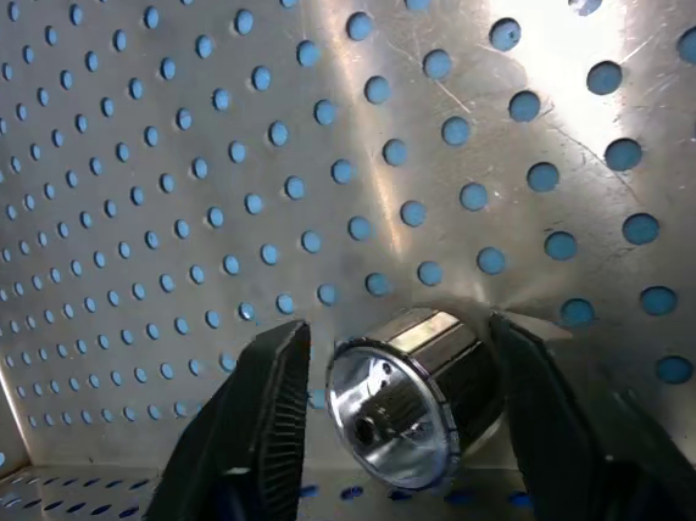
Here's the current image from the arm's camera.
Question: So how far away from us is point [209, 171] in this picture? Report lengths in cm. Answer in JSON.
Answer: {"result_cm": 15.4}

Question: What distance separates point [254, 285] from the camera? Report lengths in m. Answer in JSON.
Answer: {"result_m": 0.154}

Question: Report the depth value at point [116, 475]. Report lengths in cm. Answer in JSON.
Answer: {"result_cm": 20.1}

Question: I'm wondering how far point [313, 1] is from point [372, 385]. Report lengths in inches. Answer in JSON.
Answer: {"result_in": 3.9}

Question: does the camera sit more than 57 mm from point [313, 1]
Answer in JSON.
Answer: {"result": true}

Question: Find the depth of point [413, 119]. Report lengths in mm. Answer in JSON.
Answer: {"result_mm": 118}

